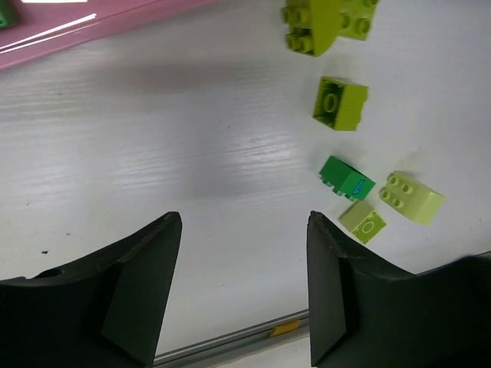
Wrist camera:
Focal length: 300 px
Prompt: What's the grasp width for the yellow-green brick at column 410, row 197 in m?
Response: 0.034 meters

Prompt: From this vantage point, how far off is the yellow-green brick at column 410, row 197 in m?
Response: 0.279 meters

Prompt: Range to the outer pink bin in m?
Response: 0.156 meters

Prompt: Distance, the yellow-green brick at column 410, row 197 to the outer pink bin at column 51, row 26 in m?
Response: 0.298 meters

